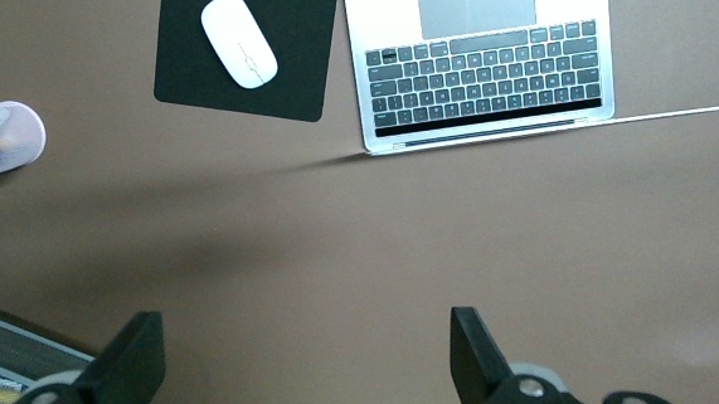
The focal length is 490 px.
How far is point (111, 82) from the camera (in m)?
0.59
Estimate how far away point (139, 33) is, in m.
0.58
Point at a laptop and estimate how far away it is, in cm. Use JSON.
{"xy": [482, 48], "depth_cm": 57.1}
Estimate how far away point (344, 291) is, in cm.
62.3
